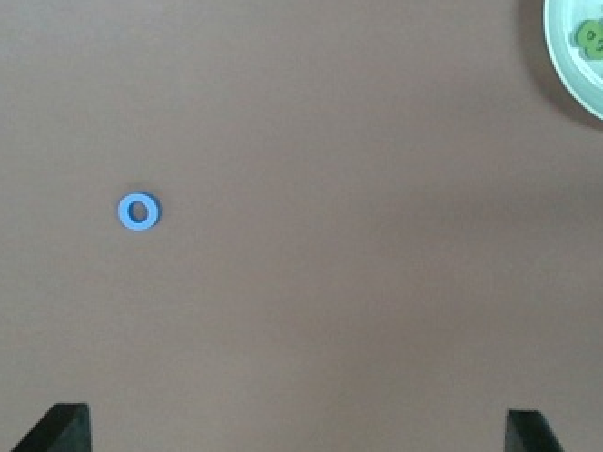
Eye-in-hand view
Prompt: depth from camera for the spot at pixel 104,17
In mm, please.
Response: around 558 millimetres

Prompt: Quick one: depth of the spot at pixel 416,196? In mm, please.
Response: around 598 millimetres

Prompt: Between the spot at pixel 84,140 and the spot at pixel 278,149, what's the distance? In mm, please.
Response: around 160 millimetres

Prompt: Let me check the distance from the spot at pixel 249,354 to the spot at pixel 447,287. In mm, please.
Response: around 186 millimetres

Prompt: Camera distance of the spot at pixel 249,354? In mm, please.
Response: around 642 millimetres

